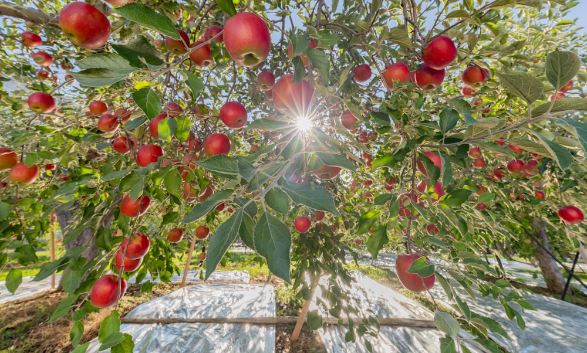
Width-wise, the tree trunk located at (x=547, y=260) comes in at 22 cm.
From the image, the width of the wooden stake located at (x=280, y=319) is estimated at 4 cm.
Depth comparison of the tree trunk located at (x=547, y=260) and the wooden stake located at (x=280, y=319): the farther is the tree trunk.
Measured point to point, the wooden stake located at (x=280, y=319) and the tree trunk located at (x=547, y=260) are 369 cm apart.
